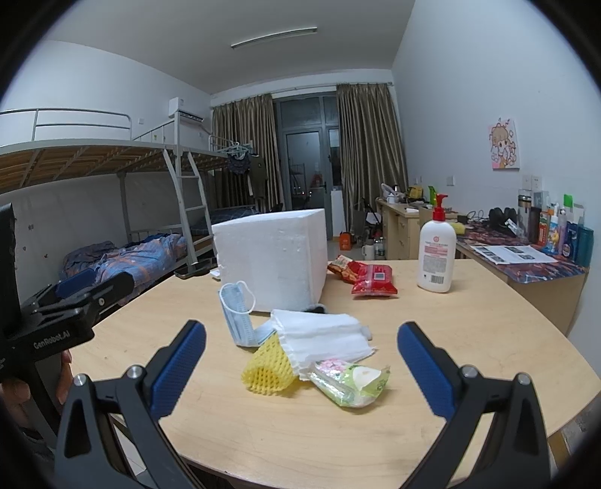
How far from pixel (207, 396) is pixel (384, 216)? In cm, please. 288.7
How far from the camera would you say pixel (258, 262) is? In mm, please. 370
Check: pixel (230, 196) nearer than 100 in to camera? No.
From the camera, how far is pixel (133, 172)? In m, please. 2.145
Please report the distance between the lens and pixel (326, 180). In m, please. 3.788
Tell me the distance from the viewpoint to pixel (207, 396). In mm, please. 219
